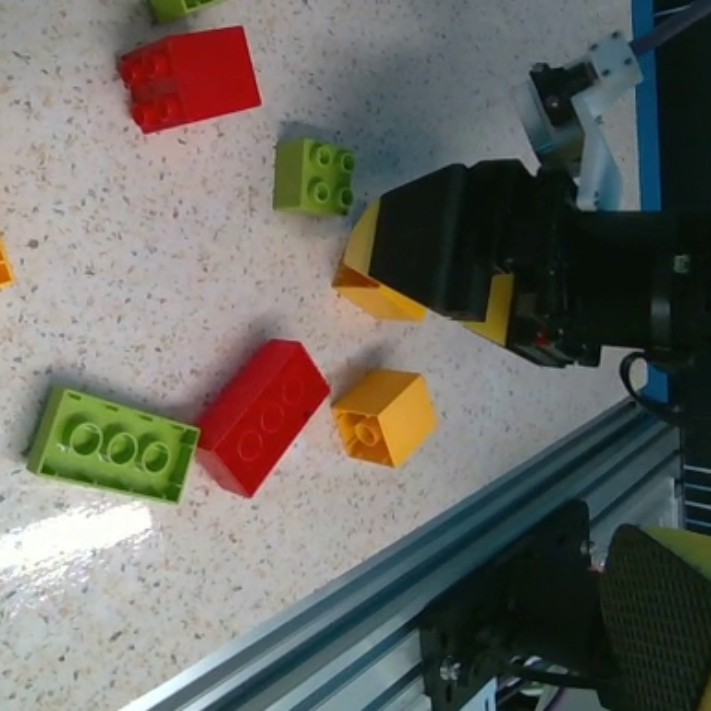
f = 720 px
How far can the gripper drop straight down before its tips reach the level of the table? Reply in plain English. The tips are 18.3 cm up.
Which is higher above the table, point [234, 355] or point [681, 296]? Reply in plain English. It's point [681, 296].
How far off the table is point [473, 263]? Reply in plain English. It's 9.4 cm up.
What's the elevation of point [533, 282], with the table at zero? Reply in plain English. It's 11.2 cm up.
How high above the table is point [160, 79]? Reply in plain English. It's 2.3 cm up.
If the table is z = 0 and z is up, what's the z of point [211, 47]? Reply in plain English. It's 3.2 cm up.
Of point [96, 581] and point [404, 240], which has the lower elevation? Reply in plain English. Point [96, 581] is lower.
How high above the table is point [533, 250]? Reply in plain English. It's 11.3 cm up.
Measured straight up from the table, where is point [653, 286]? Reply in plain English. It's 14.7 cm up.
